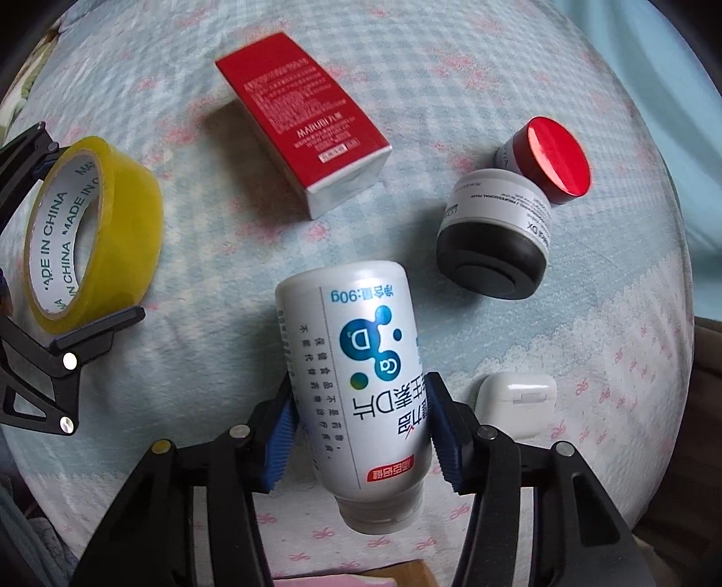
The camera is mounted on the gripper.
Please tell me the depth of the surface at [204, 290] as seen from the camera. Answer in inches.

The surface at [204, 290] lies at roughly 5.0 inches from the camera.

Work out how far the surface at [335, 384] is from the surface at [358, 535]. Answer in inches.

The vector from the surface at [335, 384] to the surface at [358, 535] has a length of 5.7 inches.

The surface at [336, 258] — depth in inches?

Along the camera's viewing axis, the surface at [336, 258] is 5.3 inches out.

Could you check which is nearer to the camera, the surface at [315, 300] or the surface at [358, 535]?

Looking at the surface at [315, 300] and the surface at [358, 535], what sits nearer the lens is the surface at [315, 300].

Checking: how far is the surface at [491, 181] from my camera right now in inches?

The surface at [491, 181] sits 4.0 inches from the camera.

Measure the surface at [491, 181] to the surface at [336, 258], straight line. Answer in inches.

The distance of the surface at [491, 181] from the surface at [336, 258] is about 3.2 inches.

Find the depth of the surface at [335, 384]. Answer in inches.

The depth of the surface at [335, 384] is 3.1 inches.

